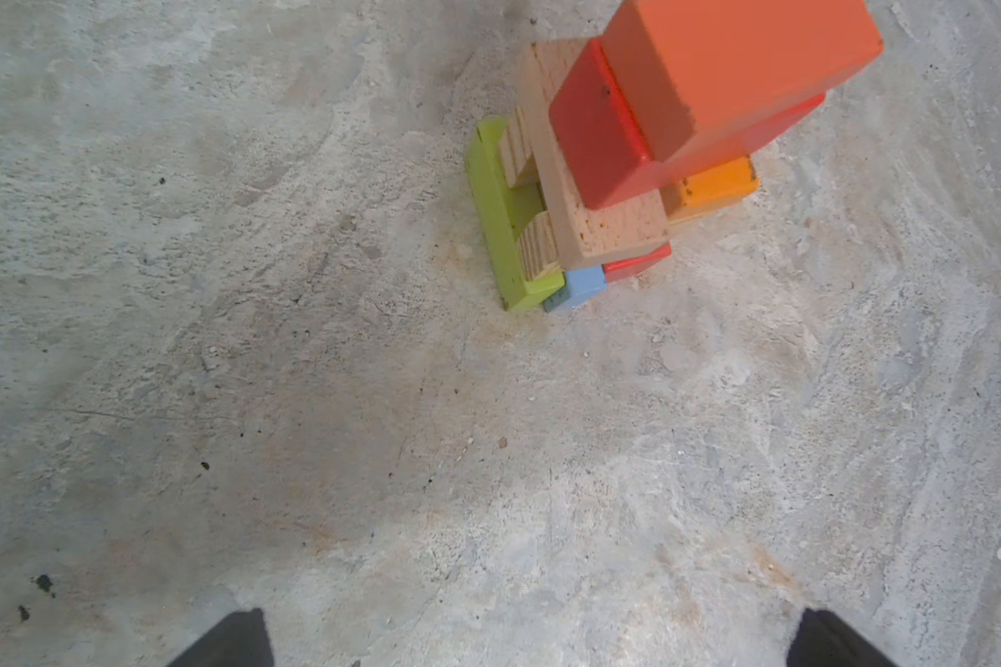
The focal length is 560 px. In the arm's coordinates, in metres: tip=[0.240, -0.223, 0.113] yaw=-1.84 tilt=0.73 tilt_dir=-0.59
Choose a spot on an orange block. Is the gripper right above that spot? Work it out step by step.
Orange block: at (737, 43)
Spot straight below the gripper: (438, 545)
Offset right in the picture ≈ 0.043 m
Offset up in the picture ≈ 0.107 m
Picture right, in the arm's axes = (cos(yaw), sin(yaw)) = (cos(-1.84), sin(-1.84)) = (-0.266, -0.964)
Picture up, in the arm's axes = (-sin(yaw), cos(yaw)) = (0.964, -0.266)
Move = offset right × picture right + offset up × picture up = 0.043 × (-0.266, -0.964) + 0.107 × (0.964, -0.266) = (0.092, -0.070) m
New position = tip + move = (0.240, -0.223) + (0.092, -0.070) = (0.332, -0.293) m
Length of the move = √(0.092² + (-0.070)²) = 0.116 m
Lined up (within 0.02 m)? 0.116 ≥ 0.02, so no
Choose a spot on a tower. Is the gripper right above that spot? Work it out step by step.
Tower: at (589, 208)
Spot straight below the gripper: (438, 545)
Offset right in the picture ≈ 0.027 m
Offset up in the picture ≈ 0.089 m
Picture right, in the arm's axes = (cos(yaw), sin(yaw)) = (cos(-1.84), sin(-1.84)) = (-0.266, -0.964)
Picture up, in the arm's axes = (-sin(yaw), cos(yaw)) = (0.964, -0.266)
Move = offset right × picture right + offset up × picture up = 0.027 × (-0.266, -0.964) + 0.089 × (0.964, -0.266) = (0.079, -0.050) m
New position = tip + move = (0.240, -0.223) + (0.079, -0.050) = (0.319, -0.273) m
Length of the move = √(0.079² + (-0.050)²) = 0.093 m
Lined up (within 0.02 m)? 0.093 ≥ 0.02, so no
